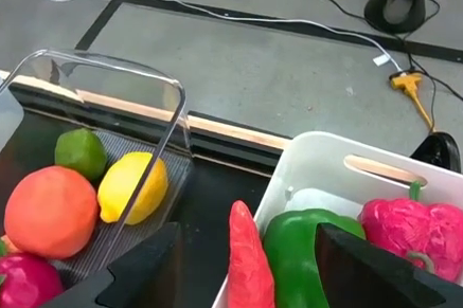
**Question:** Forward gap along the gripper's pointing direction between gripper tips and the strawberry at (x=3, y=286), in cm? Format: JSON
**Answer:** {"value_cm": 10.6}

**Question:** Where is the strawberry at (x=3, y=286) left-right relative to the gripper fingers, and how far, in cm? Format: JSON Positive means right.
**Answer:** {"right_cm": -16.8}

